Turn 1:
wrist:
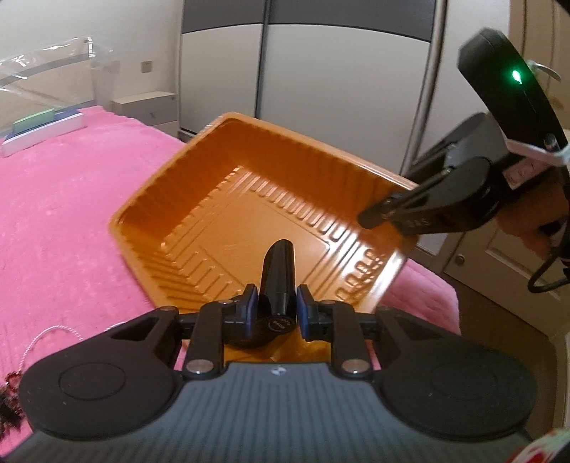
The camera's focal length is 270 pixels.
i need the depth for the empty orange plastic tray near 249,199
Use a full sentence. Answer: The camera is separated from the empty orange plastic tray near 249,199 by 312mm.
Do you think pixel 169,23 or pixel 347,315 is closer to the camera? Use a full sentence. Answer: Between pixel 169,23 and pixel 347,315, the one that comes first in depth is pixel 347,315.
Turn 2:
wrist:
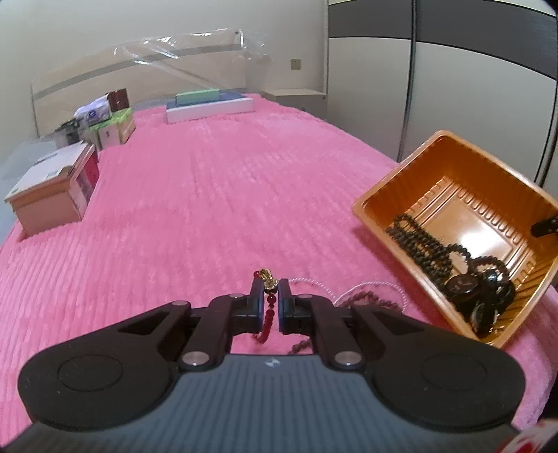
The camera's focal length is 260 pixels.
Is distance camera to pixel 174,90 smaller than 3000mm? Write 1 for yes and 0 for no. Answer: 1
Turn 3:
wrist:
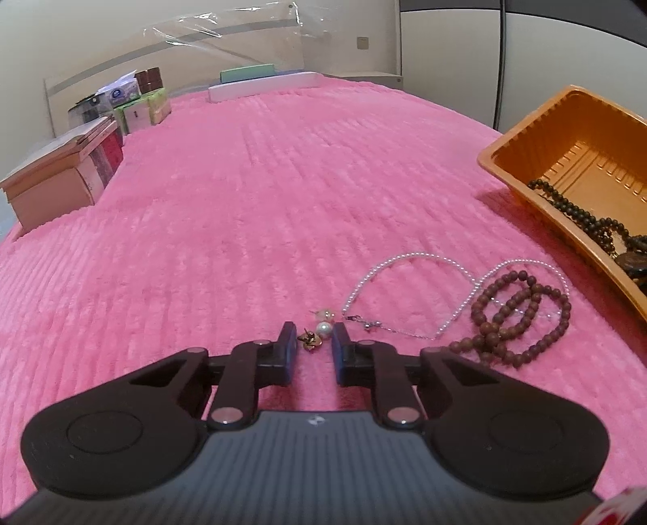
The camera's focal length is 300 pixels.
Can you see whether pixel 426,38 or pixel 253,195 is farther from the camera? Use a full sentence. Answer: As for pixel 426,38 and pixel 253,195, the farther away is pixel 426,38.
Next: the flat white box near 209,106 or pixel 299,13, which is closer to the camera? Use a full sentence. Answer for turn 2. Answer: For the flat white box near 209,106 versus pixel 299,13, closer to the camera is the flat white box near 209,106.
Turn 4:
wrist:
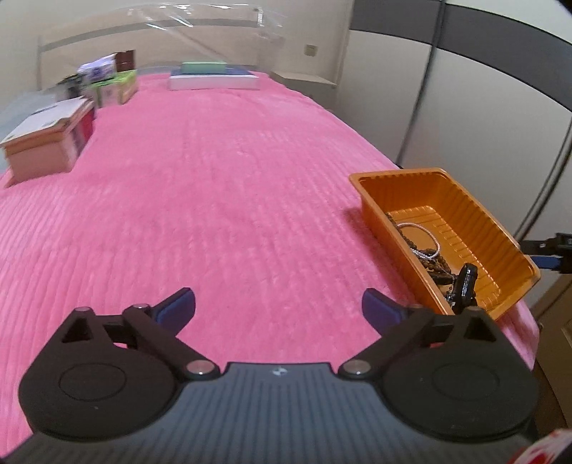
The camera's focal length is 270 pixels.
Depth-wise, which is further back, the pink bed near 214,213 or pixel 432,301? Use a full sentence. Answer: Between the pink bed near 214,213 and pixel 432,301, the object deeper in the scene is the pink bed near 214,213.
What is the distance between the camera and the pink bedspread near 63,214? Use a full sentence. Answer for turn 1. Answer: The estimated depth of the pink bedspread near 63,214 from the camera is 331mm.
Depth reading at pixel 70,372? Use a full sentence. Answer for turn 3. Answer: Along the camera's viewing axis, pixel 70,372 is 141mm out.
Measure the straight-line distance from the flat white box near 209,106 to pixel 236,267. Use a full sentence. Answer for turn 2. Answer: Taking depth into account, the flat white box near 209,106 and pixel 236,267 are 828mm apart.
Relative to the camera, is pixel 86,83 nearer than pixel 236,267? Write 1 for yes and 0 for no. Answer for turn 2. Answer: 0
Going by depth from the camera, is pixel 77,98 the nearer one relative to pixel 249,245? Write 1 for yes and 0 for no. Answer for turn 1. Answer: 0
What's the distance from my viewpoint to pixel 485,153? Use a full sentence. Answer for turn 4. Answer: The distance from the camera to pixel 485,153 is 960mm.
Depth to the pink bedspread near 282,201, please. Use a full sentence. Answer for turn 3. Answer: From where the picture was taken, the pink bedspread near 282,201 is about 288mm away.
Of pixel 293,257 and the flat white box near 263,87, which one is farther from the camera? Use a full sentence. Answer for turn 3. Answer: Seen from the camera, of the flat white box near 263,87 and pixel 293,257 the further one is the flat white box near 263,87.
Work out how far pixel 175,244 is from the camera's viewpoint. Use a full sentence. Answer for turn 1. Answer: From the lens, pixel 175,244 is about 302mm away.
